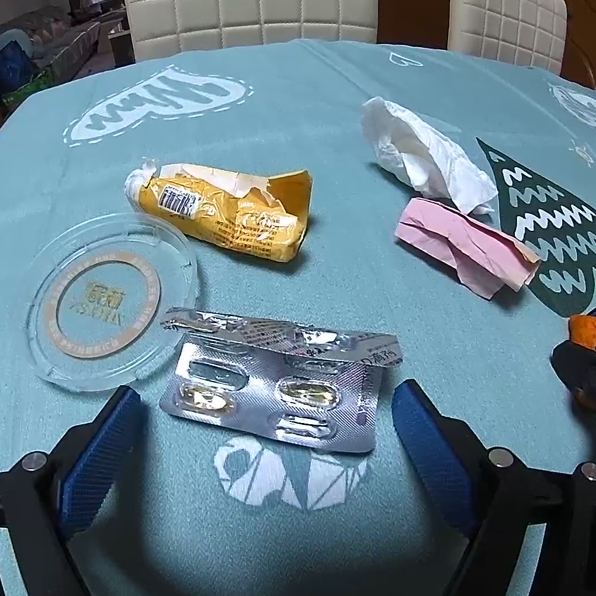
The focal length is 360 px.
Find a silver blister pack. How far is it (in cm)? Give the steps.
Pixel: (273, 388)
Endpoints: (174, 369), (378, 396)
Size in pixels = √((378 - 174)² + (396 - 369)²) = 206 px
True size ≈ 7.3 cm
Distance from the camera = focal length · true size / size in pixels = 360 · 7.3 / 206 = 12.8 cm
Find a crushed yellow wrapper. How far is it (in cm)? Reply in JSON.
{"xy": [232, 219], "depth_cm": 15.0}
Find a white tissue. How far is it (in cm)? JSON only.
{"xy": [424, 155], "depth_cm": 15.3}
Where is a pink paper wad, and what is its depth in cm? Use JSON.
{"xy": [459, 242], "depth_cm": 13.8}
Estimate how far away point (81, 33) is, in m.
2.700
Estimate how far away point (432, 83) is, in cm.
29.8
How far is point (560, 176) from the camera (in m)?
0.207
